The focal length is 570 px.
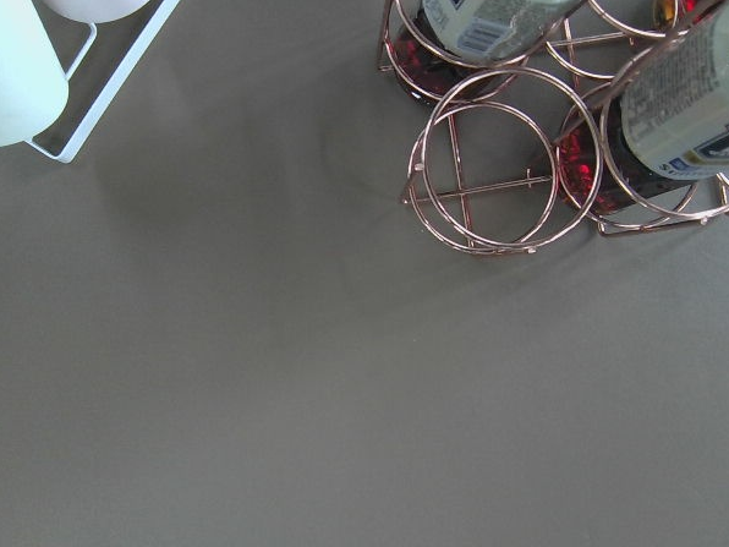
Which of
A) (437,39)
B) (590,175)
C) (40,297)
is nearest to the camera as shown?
(437,39)

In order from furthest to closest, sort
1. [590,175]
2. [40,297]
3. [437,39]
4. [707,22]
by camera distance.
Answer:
[40,297] → [590,175] → [437,39] → [707,22]

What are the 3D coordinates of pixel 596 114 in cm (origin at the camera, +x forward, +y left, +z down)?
(29.1, -11.8, -8.1)

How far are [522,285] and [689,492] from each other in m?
0.181

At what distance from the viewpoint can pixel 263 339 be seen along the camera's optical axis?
378 mm

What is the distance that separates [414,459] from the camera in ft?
1.244

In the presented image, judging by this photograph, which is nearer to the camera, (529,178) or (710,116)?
(710,116)

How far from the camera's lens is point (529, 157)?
386 mm

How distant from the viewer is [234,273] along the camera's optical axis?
378 mm

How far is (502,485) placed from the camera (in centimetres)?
38.1

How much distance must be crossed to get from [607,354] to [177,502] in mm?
303

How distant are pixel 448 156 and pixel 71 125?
24.9 cm

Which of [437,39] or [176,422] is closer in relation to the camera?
[437,39]

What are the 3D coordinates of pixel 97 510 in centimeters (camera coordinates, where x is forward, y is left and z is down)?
(37.1, 17.5, 15.5)

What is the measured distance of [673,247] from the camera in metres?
0.389

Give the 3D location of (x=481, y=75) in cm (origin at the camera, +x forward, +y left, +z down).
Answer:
(26.8, -5.5, -9.3)

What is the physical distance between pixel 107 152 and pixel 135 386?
0.155 metres

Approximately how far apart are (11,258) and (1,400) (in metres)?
0.093

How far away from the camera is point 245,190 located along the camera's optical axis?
37.9 centimetres

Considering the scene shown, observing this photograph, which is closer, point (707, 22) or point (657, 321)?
point (707, 22)

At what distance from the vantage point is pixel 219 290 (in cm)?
37.7

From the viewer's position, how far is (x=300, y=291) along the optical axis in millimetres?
379

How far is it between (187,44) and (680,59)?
295mm
